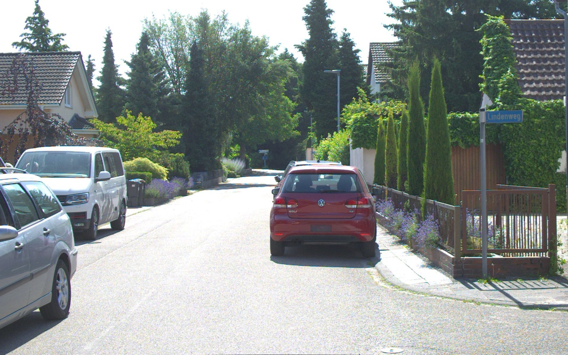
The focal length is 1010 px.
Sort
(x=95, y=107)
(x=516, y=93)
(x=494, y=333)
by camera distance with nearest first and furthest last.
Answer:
(x=494, y=333) → (x=516, y=93) → (x=95, y=107)

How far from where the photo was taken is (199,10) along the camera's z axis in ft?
221

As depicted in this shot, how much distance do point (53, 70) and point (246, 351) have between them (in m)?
38.9

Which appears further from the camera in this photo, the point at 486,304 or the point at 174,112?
the point at 174,112

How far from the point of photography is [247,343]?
8654 millimetres

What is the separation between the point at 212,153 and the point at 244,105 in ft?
21.0

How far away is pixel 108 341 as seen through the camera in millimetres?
8845

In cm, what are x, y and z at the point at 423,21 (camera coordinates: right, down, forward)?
(754, -811, 5414)

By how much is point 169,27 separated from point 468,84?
22.2 metres

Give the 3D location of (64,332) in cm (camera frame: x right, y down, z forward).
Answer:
(-201, 146, 938)

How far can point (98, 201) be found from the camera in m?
20.4

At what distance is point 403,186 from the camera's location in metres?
22.1

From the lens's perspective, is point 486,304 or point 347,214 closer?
point 486,304

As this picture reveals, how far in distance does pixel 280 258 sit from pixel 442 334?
24.3 ft

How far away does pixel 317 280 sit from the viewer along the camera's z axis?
1337cm

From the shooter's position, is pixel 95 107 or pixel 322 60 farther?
pixel 322 60

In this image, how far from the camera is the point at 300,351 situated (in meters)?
8.31

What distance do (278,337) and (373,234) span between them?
728cm

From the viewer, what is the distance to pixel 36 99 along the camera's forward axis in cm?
4303

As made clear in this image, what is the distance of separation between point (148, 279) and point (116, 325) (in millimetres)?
3942

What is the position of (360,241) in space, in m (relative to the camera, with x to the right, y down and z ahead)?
(1.24, 1.06, 16.08)

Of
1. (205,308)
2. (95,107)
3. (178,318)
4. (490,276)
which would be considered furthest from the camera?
(95,107)

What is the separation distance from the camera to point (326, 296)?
38.7 feet
